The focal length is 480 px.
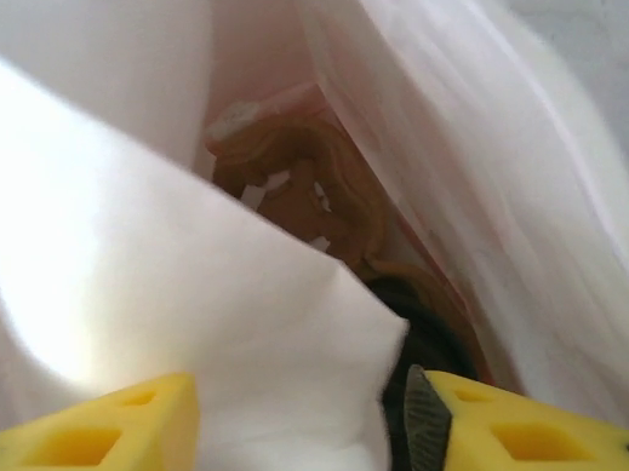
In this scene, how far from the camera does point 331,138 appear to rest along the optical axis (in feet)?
0.92

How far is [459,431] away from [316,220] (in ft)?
0.81

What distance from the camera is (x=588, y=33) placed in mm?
293

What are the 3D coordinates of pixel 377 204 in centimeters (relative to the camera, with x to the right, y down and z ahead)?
(3.6, -1.8, 27.6)

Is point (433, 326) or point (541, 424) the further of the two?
point (433, 326)

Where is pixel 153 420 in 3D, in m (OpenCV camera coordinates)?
(-0.024, 0.027, 0.070)

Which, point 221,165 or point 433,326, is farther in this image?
point 221,165

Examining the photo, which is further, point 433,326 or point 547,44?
point 547,44

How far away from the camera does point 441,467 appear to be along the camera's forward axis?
0.07 m

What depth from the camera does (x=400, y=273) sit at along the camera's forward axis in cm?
26.4

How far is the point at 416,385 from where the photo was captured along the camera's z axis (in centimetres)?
8.7

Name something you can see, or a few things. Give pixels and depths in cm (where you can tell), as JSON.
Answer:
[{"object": "black round lid", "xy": [438, 344], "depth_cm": 19.3}, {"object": "loose white napkin", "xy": [158, 291]}]

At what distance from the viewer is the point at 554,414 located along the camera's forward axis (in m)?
0.07

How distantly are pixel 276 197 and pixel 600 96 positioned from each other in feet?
0.69

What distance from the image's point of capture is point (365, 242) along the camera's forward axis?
0.28 m

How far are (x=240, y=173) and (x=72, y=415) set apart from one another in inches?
9.70

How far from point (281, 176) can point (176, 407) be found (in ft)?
0.81

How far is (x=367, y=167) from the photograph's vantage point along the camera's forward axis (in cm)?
27.4
